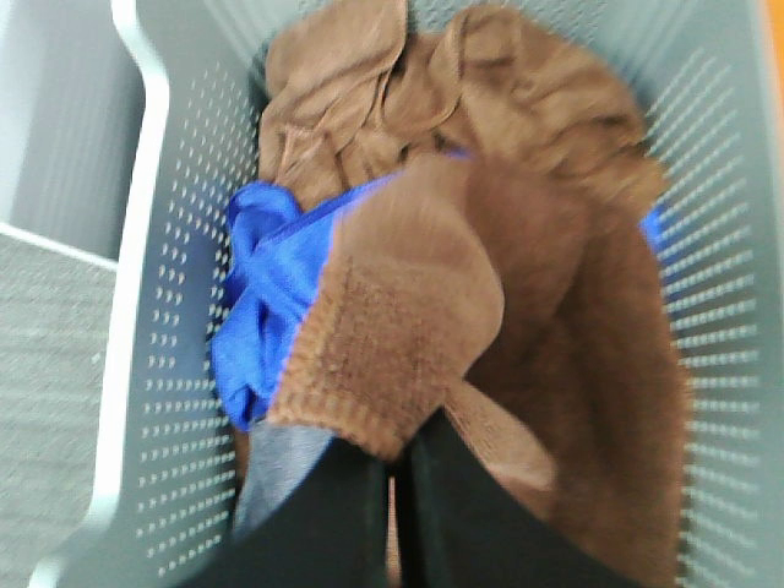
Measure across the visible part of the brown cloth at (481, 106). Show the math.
Actual size ≈ 20.6 cm
Edge pixels: (270, 102), (638, 110)
Size in the image = √((638 - 270)² + (110 - 102)²) = 368 px
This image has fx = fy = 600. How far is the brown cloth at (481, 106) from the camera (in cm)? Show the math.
Depth = focal length · actual size / size in the image = 600 · 20.6 / 368 = 33.6 cm
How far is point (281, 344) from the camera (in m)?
0.327
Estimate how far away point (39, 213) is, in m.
0.406
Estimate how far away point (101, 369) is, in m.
1.166
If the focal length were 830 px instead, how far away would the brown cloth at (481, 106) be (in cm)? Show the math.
Depth = focal length · actual size / size in the image = 830 · 20.6 / 368 = 46.5 cm
